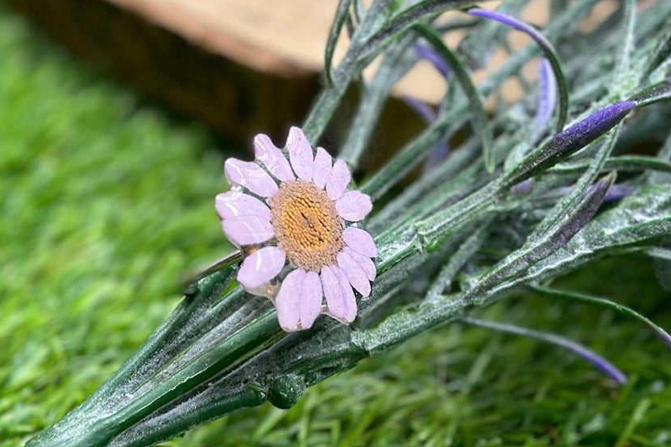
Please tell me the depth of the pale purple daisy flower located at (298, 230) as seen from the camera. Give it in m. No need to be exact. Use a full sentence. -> The range from the camera to the pale purple daisy flower located at (298, 230) is 0.16 meters.
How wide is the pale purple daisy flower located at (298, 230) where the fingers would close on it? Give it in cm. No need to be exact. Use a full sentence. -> The pale purple daisy flower located at (298, 230) has a width of 1 centimeter.
